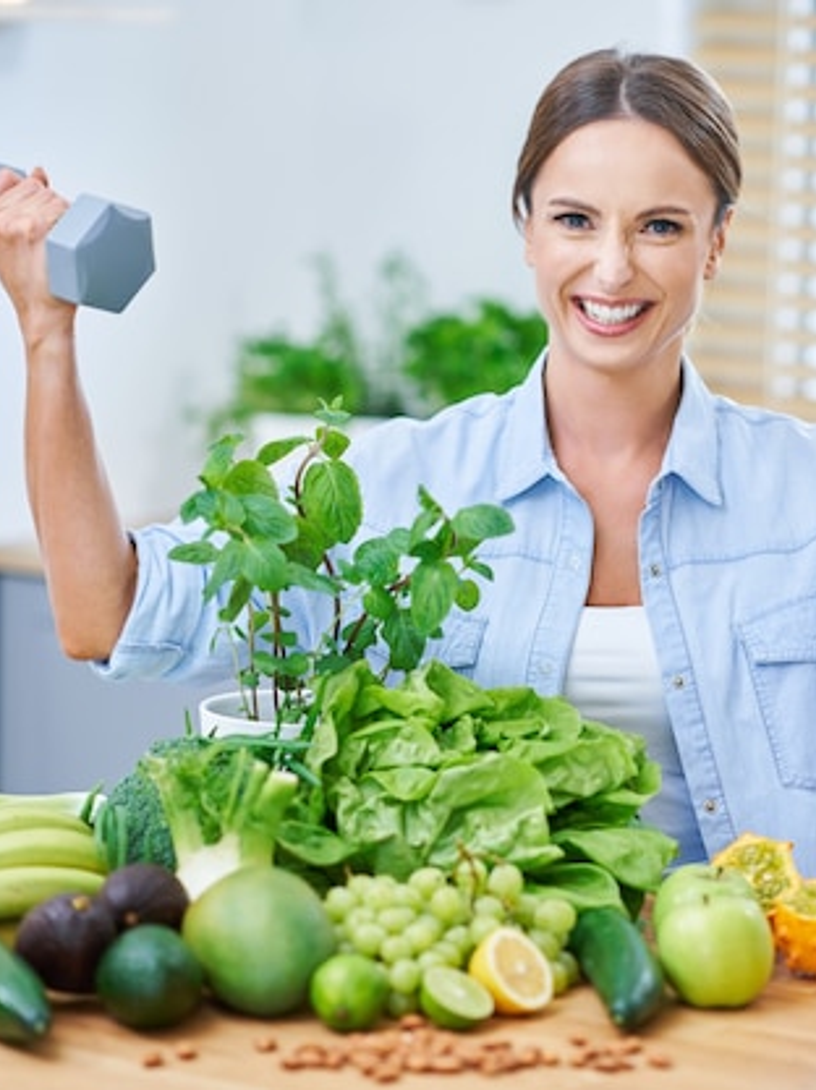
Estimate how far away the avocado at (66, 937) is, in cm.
235.9
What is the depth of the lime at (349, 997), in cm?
232.9
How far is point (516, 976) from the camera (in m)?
2.363
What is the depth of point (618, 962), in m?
2.362
